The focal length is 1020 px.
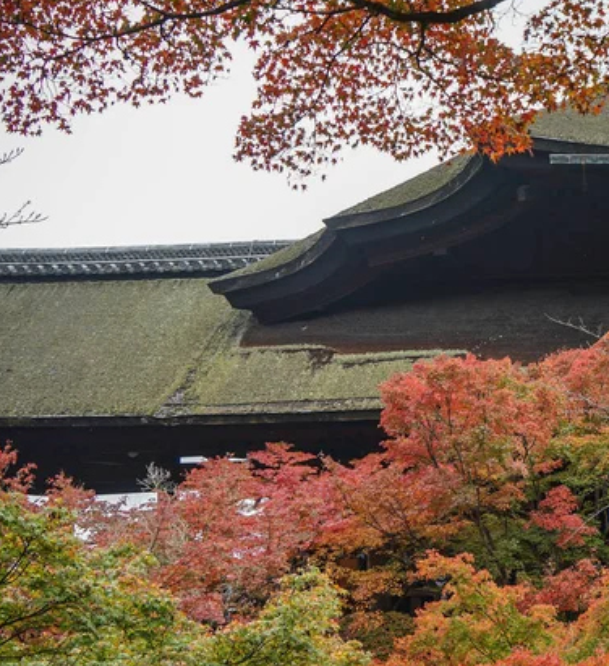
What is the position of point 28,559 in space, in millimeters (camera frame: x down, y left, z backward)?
(1116, 1358, -5103)

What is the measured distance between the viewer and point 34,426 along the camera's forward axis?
1263 cm

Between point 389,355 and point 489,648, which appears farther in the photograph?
point 389,355

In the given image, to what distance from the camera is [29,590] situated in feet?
16.8

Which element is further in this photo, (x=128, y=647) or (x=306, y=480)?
(x=306, y=480)

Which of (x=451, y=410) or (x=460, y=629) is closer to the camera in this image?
(x=460, y=629)

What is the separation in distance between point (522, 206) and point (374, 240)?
1910 mm

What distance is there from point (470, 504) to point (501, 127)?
286 cm

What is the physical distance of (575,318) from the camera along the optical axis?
12.2m

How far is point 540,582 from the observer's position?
7.77m

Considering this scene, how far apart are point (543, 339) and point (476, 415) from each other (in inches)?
178

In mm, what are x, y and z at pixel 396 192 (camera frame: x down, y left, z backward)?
(-1858, -1208, -13468)

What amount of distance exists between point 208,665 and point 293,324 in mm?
8714

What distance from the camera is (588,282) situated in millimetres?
12771

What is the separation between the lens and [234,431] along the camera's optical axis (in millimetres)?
11636

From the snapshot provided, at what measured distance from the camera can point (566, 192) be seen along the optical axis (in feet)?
41.1

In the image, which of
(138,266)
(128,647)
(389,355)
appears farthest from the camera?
(138,266)

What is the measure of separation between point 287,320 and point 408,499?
602 centimetres

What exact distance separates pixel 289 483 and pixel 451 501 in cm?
158

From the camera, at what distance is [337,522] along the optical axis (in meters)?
7.92

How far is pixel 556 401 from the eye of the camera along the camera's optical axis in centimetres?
797

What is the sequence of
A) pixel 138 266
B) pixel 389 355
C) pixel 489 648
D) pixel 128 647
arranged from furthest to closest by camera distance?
1. pixel 138 266
2. pixel 389 355
3. pixel 489 648
4. pixel 128 647

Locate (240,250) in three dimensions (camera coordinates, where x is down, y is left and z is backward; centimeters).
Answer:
(-155, 119, -1925)
